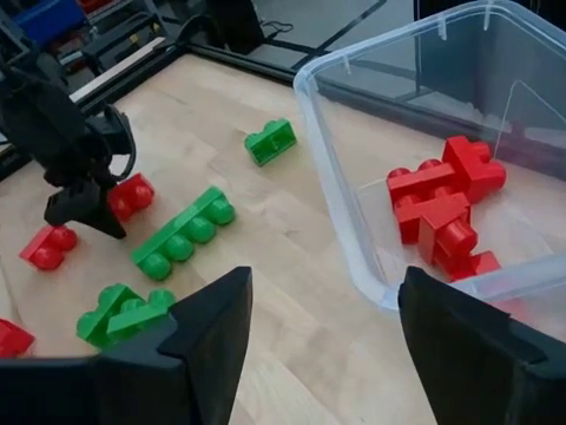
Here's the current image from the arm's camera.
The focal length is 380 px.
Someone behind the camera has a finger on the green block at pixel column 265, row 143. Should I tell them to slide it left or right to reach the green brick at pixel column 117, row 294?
Left
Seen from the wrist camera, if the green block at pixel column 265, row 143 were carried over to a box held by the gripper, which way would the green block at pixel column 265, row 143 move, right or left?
Right
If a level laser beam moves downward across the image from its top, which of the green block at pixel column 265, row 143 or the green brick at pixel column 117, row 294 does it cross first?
The green block
